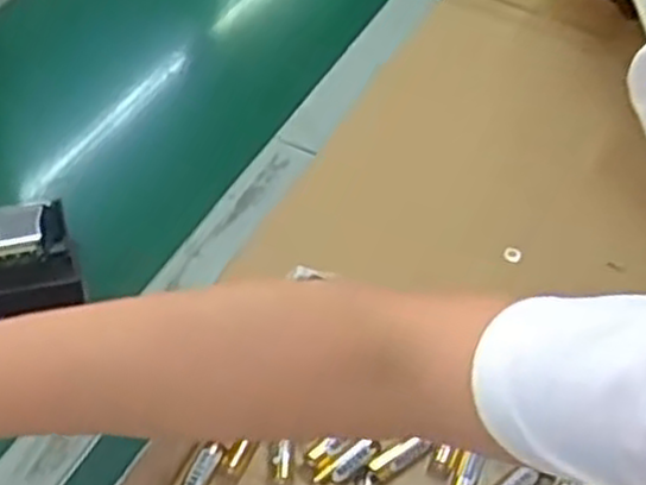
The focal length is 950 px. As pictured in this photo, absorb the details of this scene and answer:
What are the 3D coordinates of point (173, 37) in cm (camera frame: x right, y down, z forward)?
(-33.5, -46.0, 212.4)

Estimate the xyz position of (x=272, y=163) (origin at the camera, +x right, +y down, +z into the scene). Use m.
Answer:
(-0.040, -0.062, 0.751)

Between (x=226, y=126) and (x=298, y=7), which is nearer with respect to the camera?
(x=298, y=7)

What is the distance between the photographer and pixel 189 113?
4.845 ft

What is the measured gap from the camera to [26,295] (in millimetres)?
607

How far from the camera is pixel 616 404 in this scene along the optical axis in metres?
0.366

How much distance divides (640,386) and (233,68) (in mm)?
1123

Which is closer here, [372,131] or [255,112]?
[372,131]

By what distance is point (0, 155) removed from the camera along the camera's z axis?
1.689m

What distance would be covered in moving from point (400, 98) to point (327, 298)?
44.8 centimetres

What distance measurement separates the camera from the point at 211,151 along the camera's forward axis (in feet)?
5.096

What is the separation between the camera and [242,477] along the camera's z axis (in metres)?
0.558

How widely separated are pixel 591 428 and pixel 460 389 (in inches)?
3.02

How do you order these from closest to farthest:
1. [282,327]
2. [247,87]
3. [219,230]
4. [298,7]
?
[282,327], [219,230], [298,7], [247,87]

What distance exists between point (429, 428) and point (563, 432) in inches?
3.23

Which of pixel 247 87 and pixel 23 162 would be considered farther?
pixel 23 162

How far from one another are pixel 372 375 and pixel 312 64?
3.333 ft

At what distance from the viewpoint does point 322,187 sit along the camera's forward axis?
812mm

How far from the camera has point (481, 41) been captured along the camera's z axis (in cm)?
88.8

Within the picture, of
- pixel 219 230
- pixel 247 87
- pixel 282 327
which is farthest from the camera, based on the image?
pixel 247 87

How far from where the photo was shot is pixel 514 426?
38.7 centimetres

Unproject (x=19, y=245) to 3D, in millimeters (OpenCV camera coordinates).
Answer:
(-212, 2, 647)

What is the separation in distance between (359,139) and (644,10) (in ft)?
0.896
